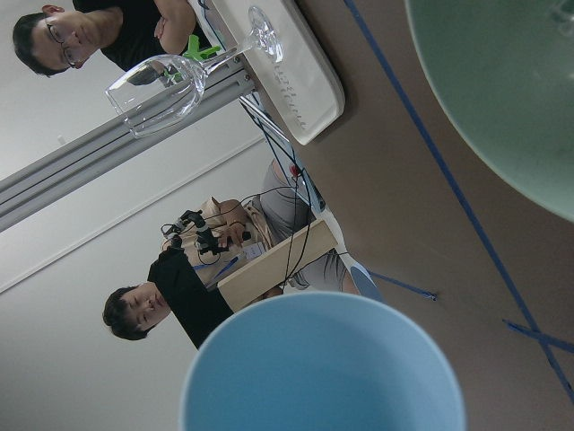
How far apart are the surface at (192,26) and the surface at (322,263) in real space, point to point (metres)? approximately 0.943 metres
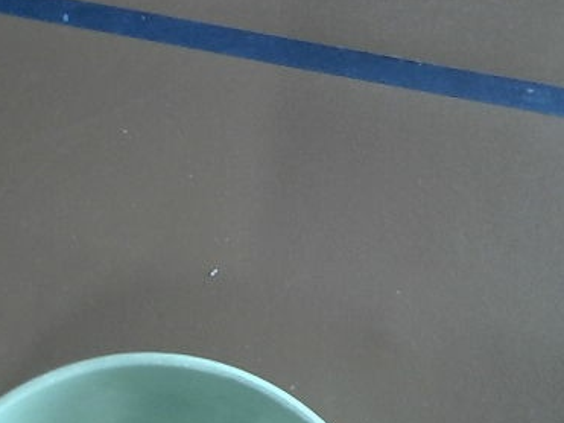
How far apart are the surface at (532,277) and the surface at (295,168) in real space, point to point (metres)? approximately 0.086 metres
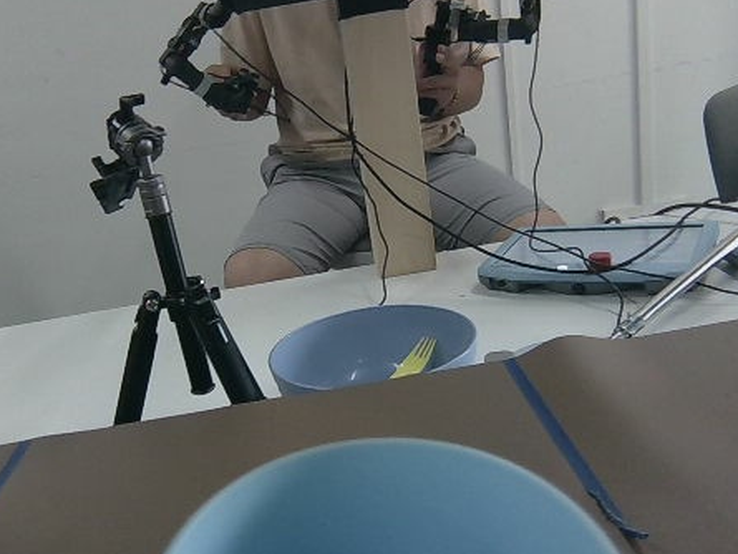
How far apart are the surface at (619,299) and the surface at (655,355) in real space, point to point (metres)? approximately 0.395 metres
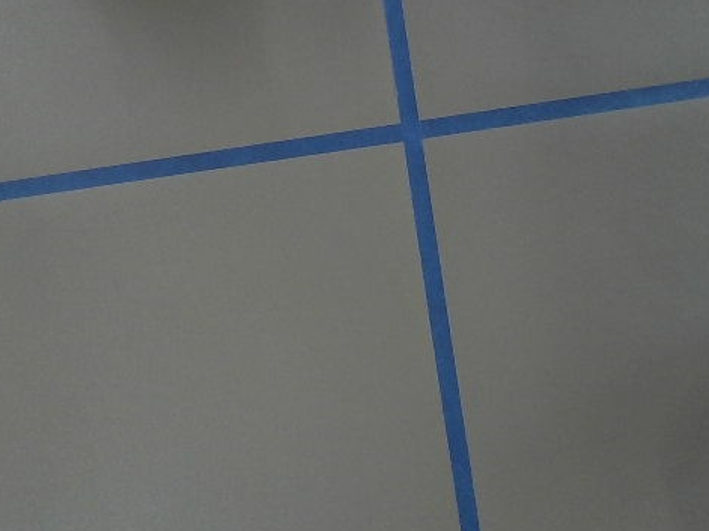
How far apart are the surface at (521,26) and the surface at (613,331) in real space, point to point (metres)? approximately 0.169 metres
